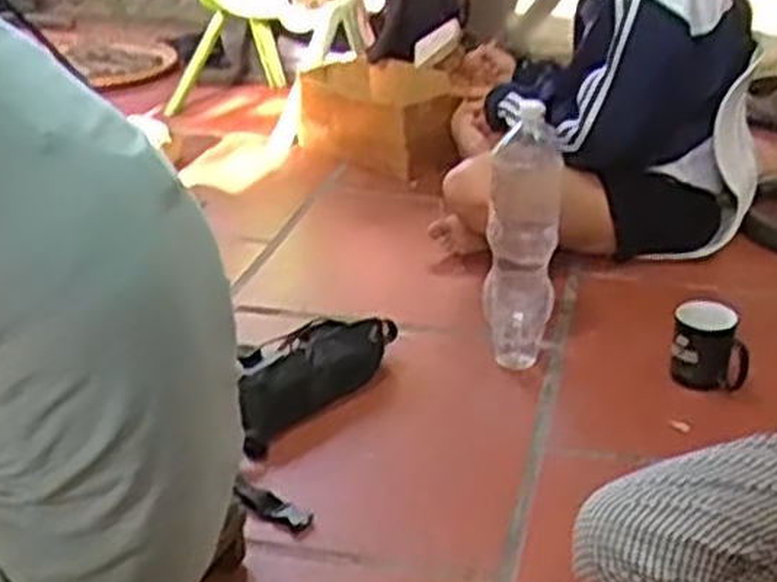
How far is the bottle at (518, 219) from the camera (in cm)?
149.0
